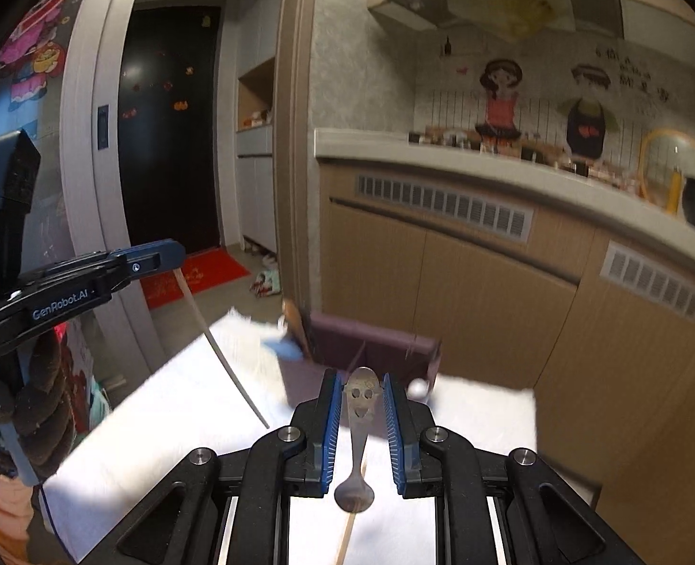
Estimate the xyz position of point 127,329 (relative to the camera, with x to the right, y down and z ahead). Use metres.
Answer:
(-0.776, 0.148, 0.811)

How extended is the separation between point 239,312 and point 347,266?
0.749 metres

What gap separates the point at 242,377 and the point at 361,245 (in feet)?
2.338

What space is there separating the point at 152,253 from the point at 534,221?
0.693 meters

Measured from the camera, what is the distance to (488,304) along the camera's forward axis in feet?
2.359

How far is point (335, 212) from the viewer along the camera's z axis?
109.9 cm

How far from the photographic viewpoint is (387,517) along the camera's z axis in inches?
9.34

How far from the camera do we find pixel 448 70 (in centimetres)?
107.7

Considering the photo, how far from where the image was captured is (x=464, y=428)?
0.340 m

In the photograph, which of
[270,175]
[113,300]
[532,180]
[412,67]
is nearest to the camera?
[532,180]

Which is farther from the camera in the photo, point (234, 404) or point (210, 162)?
point (210, 162)

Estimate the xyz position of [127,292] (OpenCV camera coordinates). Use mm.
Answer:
(-757, 19, 799)

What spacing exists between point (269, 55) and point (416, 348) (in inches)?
75.39

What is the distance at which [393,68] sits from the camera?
111.2 centimetres

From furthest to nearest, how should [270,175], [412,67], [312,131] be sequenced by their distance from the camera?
[270,175], [412,67], [312,131]

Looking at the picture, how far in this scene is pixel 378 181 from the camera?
893 millimetres

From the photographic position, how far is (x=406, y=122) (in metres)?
1.298

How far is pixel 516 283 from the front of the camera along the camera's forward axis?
63.9 centimetres

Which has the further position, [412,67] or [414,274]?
[412,67]

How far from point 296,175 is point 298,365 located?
87.9 cm

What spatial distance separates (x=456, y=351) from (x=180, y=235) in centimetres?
224.0

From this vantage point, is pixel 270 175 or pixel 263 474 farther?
pixel 270 175

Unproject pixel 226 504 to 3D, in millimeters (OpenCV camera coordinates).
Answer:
(-36, 64, 62)
